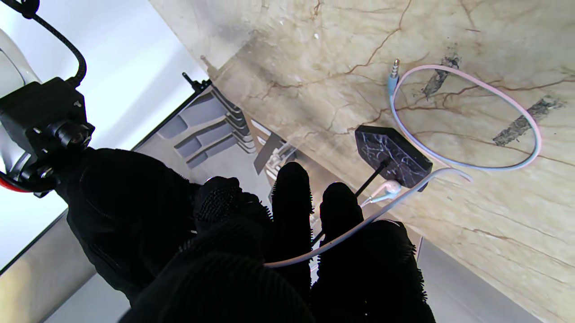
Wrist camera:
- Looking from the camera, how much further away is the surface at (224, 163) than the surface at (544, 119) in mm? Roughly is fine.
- Approximately 665 millimetres
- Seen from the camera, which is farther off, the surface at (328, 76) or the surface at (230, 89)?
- The surface at (230, 89)
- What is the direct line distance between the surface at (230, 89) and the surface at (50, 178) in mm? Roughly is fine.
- Approximately 562 millimetres
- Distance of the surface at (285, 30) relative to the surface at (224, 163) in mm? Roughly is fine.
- Approximately 583 millimetres
